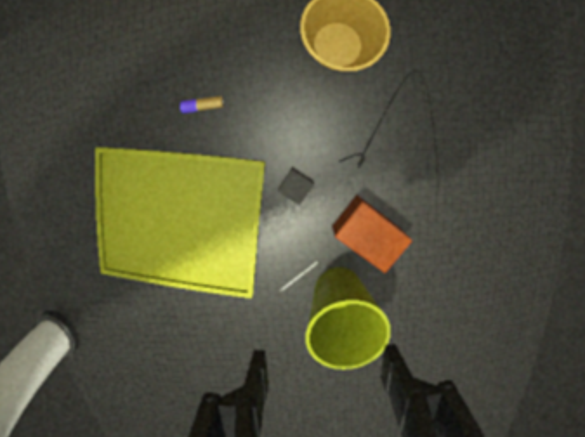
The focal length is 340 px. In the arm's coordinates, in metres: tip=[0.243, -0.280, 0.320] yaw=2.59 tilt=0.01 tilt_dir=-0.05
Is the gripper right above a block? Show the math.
Block: pixel (295, 186)
Going straight down, the gripper lands at: (310, 221)
Gap right in the picture ≈ -0.016 m
Gap up in the picture ≈ 0.050 m
Picture right, in the arm's axes = (cos(yaw), sin(yaw)) = (cos(2.59), sin(2.59)) = (-0.852, 0.524)
Picture up, in the arm's axes = (-sin(yaw), cos(yaw)) = (-0.524, -0.852)
Move = gap right × picture right + gap up × picture up = -0.016 × (-0.852, 0.524) + 0.050 × (-0.524, -0.852) = (-0.013, -0.051) m
Target = tip + move = (0.243, -0.280) + (-0.013, -0.051) = (0.230, -0.331) m
Distance to move = √((-0.013)² + (-0.051)²) = 0.053 m
Lined up (within 0.02 m)? 0.053 ≥ 0.02, so no
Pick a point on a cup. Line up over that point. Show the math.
Cup: pixel (348, 323)
Going straight down, the gripper lands at: (310, 221)
Gap right in the picture ≈ 0.046 m
Gap up in the picture ≈ -0.127 m
Picture right, in the arm's axes = (cos(yaw), sin(yaw)) = (cos(2.59), sin(2.59)) = (-0.852, 0.524)
Picture up, in the arm's axes = (-sin(yaw), cos(yaw)) = (-0.524, -0.852)
Move = gap right × picture right + gap up × picture up = 0.046 × (-0.852, 0.524) + (-0.127) × (-0.524, -0.852) = (0.027, 0.132) m
Target = tip + move = (0.243, -0.280) + (0.027, 0.132) = (0.270, -0.148) m
Distance to move = √(0.027² + 0.132²) = 0.135 m
Lined up before the move (within 0.02 m)? 0.135 ≥ 0.02, so no
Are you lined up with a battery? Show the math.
Battery: pixel (202, 104)
Going straight down, the gripper lands at: (310, 221)
Gap right in the picture ≈ -0.122 m
Gap up in the picture ≈ 0.150 m
Picture right, in the arm's axes = (cos(yaw), sin(yaw)) = (cos(2.59), sin(2.59)) = (-0.852, 0.524)
Picture up, in the arm's axes = (-sin(yaw), cos(yaw)) = (-0.524, -0.852)
Move = gap right × picture right + gap up × picture up = -0.122 × (-0.852, 0.524) + 0.150 × (-0.524, -0.852) = (0.025, -0.192) m
Target = tip + move = (0.243, -0.280) + (0.025, -0.192) = (0.268, -0.472) m
Distance to move = √(0.025² + (-0.192)²) = 0.194 m
Lined up (within 0.02 m)? 0.194 ≥ 0.02, so no
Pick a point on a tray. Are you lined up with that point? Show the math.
Tray: pixel (179, 219)
Going straight down, the gripper lands at: (310, 221)
Gap right in the picture ≈ -0.168 m
Gap up in the picture ≈ 0.009 m
Picture right, in the arm's axes = (cos(yaw), sin(yaw)) = (cos(2.59), sin(2.59)) = (-0.852, 0.524)
Picture up, in the arm's axes = (-sin(yaw), cos(yaw)) = (-0.524, -0.852)
Move = gap right × picture right + gap up × picture up = -0.168 × (-0.852, 0.524) + 0.009 × (-0.524, -0.852) = (0.138, -0.096) m
Target = tip + move = (0.243, -0.280) + (0.138, -0.096) = (0.381, -0.376) m
Distance to move = √(0.138² + (-0.096)²) = 0.168 m
Lined up (within 0.02 m)? 0.168 ≥ 0.02, so no
